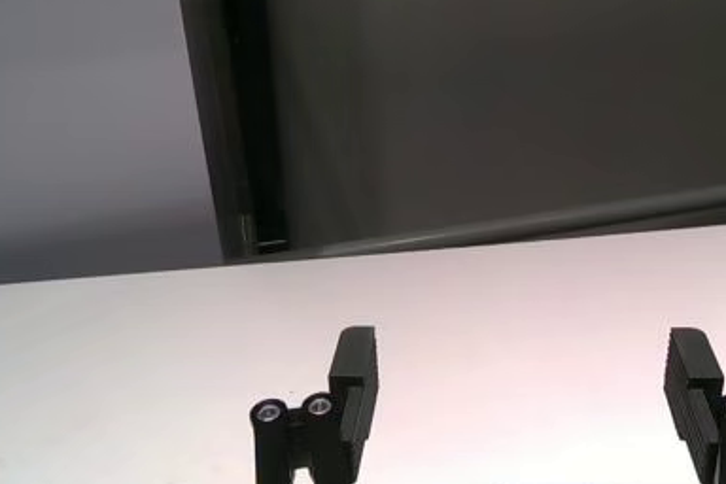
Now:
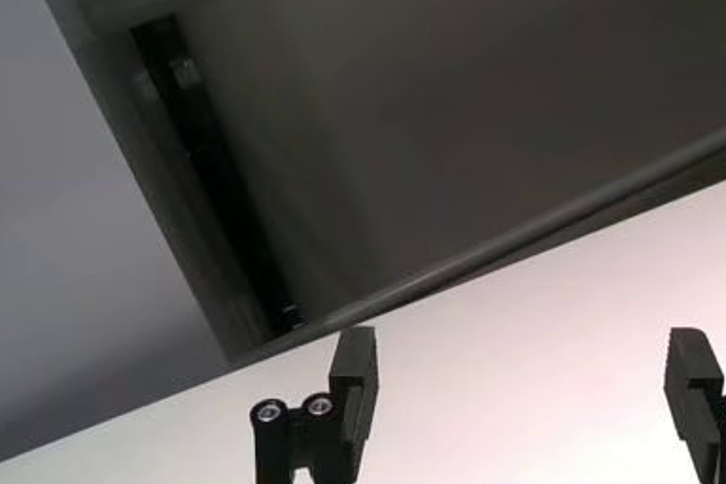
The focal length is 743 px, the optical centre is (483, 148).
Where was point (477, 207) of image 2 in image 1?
[493, 186]
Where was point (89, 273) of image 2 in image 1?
[117, 130]
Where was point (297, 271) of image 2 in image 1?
[302, 198]
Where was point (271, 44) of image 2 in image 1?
out of view
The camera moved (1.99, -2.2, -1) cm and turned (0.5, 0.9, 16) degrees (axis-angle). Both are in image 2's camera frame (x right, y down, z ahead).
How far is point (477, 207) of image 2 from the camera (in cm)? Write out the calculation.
Match in image 1: (493, 186)
Lens distortion: small
With the camera's turn undone = (493, 186) rotated by (-0.5, -0.9, -16) degrees = (492, 190)
Parallax in y = 190 - 207 = -17 px
Pixels from centre = 190 - 148 = 42 px
Depth = (focal length * move down - pixels from centre * move ahead) / parallax = (743 * (-2.2) - 42 * (-1)) / (-17) = (-1634.6 - (-42)) / (-17) = -1592.6 / (-17) = 93.7 cm
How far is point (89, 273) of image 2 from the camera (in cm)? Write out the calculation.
Match in image 1: (117, 130)
Lens distortion: small
With the camera's turn undone = (117, 130) rotated by (-0.5, -0.9, -16) degrees = (113, 240)
Parallax in y = 240 - 273 = -33 px
Pixels from centre = 240 - 148 = 92 px
Depth = (focal length * move down - pixels from centre * move ahead) / parallax = (743 * (-2.2) - 92 * (-1)) / (-33) = (-1634.6 - (-92)) / (-33) = -1542.6 / (-33) = 46.7 cm
